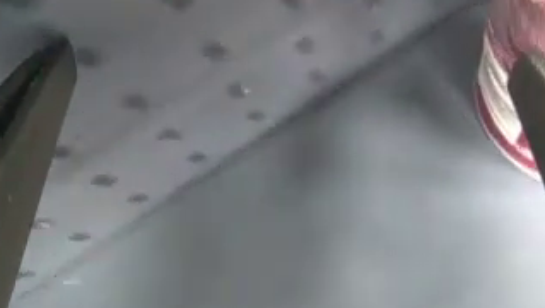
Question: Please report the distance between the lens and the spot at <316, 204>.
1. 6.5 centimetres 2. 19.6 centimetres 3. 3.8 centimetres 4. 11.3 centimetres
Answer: 2

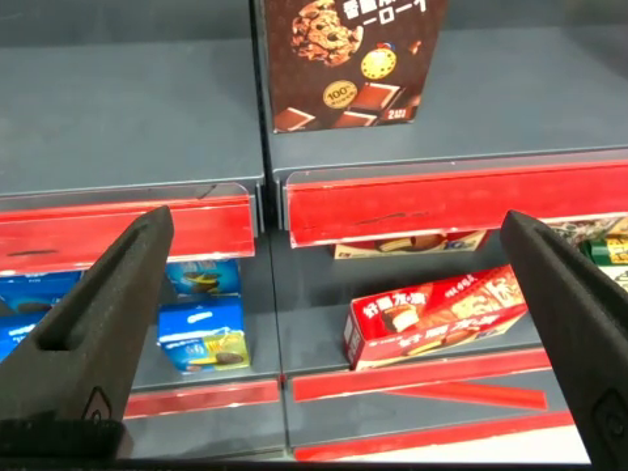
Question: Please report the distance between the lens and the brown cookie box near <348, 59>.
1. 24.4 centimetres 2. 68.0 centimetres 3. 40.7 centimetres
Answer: 1

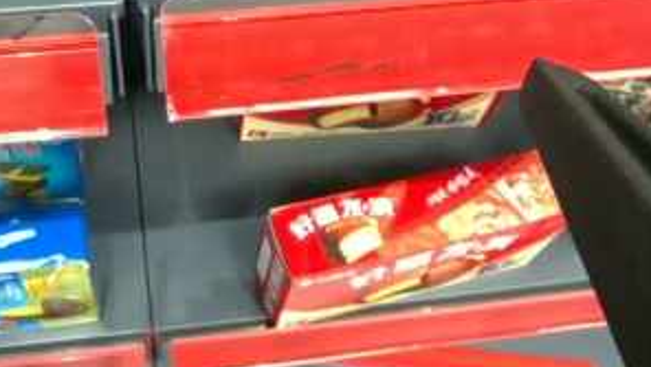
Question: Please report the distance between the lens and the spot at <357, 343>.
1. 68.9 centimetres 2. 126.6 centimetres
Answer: 1

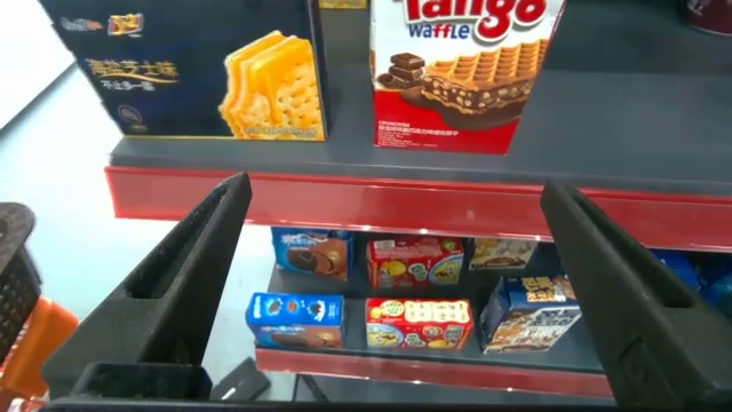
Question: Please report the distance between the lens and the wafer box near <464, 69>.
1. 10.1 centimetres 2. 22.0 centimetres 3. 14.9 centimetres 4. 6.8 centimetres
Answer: 2

